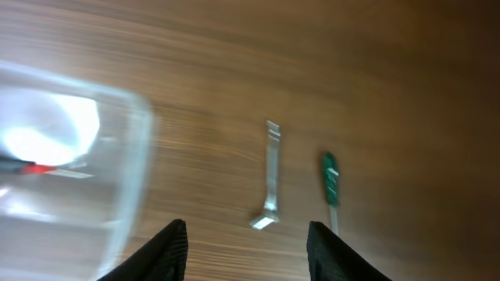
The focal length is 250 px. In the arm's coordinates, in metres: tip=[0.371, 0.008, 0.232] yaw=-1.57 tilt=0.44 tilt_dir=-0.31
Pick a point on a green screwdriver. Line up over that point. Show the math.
Green screwdriver: pixel (330, 179)
Where the gripper would land: (222, 163)
Error right in the image ≈ 0.149 m
Error up in the image ≈ -0.024 m
Image right, in the arm's axes = (cos(yaw), sin(yaw)) = (cos(-1.57), sin(-1.57)) = (0.001, -1.000)
Image up, in the arm's axes = (-sin(yaw), cos(yaw)) = (1.000, 0.001)
Move = error right · image right + error up · image up = 0.149 · (0.001, -1.000) + (-0.024) · (1.000, 0.001) = (-0.024, -0.149) m
Goal = tip + move = (0.371, 0.008) + (-0.024, -0.149) = (0.347, -0.141) m
Distance to move = √((-0.024)² + (-0.149)²) = 0.151 m
Already lined up (within 0.02 m)? 0.151 ≥ 0.02, so no
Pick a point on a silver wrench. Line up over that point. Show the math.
Silver wrench: pixel (271, 176)
Where the gripper would land: (222, 163)
Error right in the image ≈ 0.067 m
Error up in the image ≈ -0.018 m
Image right, in the arm's axes = (cos(yaw), sin(yaw)) = (cos(-1.57), sin(-1.57)) = (0.001, -1.000)
Image up, in the arm's axes = (-sin(yaw), cos(yaw)) = (1.000, 0.001)
Move = error right · image right + error up · image up = 0.067 · (0.001, -1.000) + (-0.018) · (1.000, 0.001) = (-0.018, -0.067) m
Goal = tip + move = (0.371, 0.008) + (-0.018, -0.067) = (0.353, -0.059) m
Distance to move = √((-0.018)² + (-0.067)²) = 0.069 m
Already lined up (within 0.02 m)? 0.069 ≥ 0.02, so no
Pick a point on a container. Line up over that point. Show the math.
Container: pixel (126, 165)
Where the gripper would land: (222, 163)
Error right in the image ≈ -0.123 m
Error up in the image ≈ -0.003 m
Image right, in the arm's axes = (cos(yaw), sin(yaw)) = (cos(-1.57), sin(-1.57)) = (0.001, -1.000)
Image up, in the arm's axes = (-sin(yaw), cos(yaw)) = (1.000, 0.001)
Move = error right · image right + error up · image up = -0.123 · (0.001, -1.000) + (-0.003) · (1.000, 0.001) = (-0.003, 0.123) m
Goal = tip + move = (0.371, 0.008) + (-0.003, 0.123) = (0.368, 0.131) m
Distance to move = √((-0.003)² + 0.123²) = 0.123 m
Already lined up (within 0.02 m)? 0.123 ≥ 0.02, so no
